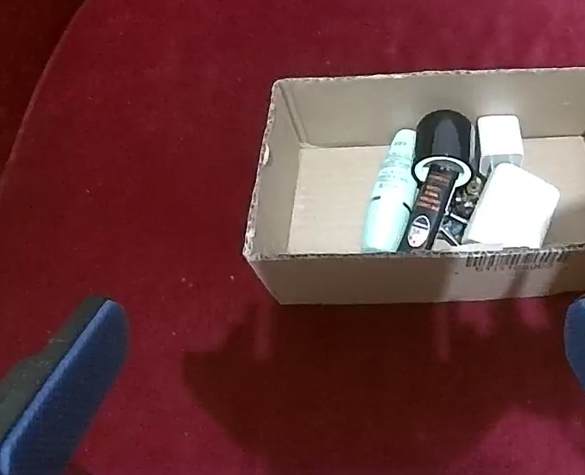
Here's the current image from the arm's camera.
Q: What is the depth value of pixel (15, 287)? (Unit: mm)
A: About 383 mm from the camera.
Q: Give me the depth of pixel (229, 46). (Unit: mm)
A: Depth: 437 mm.
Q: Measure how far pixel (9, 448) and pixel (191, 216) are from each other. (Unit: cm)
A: roughly 30 cm
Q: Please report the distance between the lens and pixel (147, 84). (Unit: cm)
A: Depth: 44 cm.
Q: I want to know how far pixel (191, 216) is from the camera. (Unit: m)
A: Looks like 0.37 m.
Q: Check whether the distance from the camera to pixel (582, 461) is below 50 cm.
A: yes
